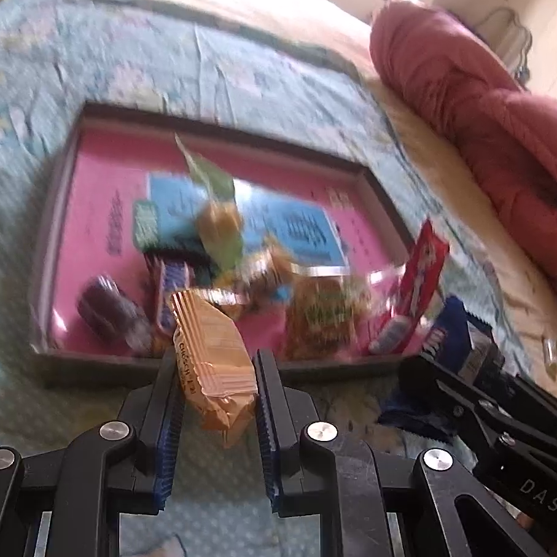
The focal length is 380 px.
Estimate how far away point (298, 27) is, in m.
0.787
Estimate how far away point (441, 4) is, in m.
2.137
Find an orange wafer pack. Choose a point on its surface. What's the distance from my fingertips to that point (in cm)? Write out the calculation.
Where the fingertips would meet: at (221, 360), depth ≈ 13.1 cm
Orange wafer pack: at (212, 357), depth ≈ 10.8 cm
Ahead = object depth − fingertip depth = 10.8 − 13.1 = -2.3 cm
Right of the fingertips ≈ -0.3 cm
Down from the fingertips ≈ -0.7 cm
Total distance = √(ahead² + right² + down²) = √((-2.3)² + (-0.3)² + (-0.7)²) = 2.4 cm
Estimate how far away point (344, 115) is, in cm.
54.6
